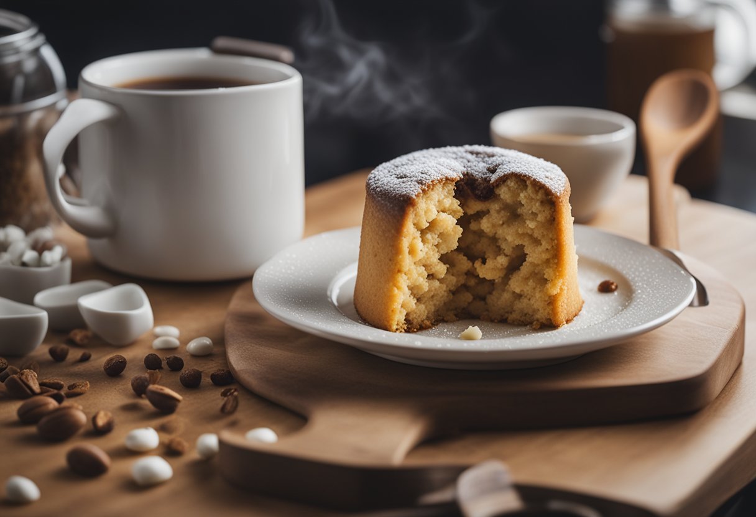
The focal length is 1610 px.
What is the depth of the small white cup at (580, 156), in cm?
84.9
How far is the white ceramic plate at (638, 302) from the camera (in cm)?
70.1
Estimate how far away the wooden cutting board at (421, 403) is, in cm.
65.0
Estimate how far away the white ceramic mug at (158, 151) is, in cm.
75.7
